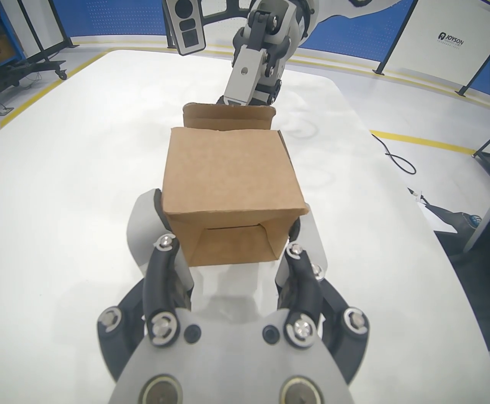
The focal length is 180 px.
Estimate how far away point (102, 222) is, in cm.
16.9
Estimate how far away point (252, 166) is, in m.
0.114
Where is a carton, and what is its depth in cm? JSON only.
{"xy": [230, 176], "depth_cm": 10.8}
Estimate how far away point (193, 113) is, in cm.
13.2
